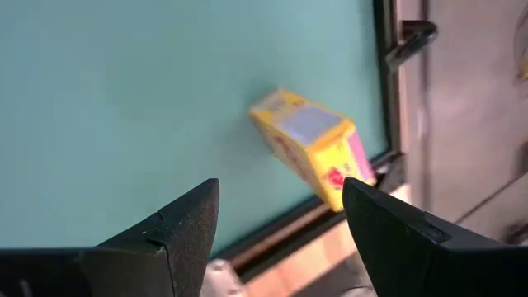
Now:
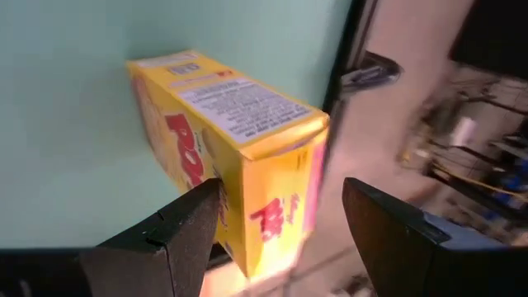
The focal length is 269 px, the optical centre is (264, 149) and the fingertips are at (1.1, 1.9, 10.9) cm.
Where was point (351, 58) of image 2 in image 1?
[387, 39]
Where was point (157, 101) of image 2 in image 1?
[268, 129]
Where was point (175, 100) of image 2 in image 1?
[275, 129]
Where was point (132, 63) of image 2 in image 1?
[250, 110]
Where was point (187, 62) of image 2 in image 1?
[277, 100]
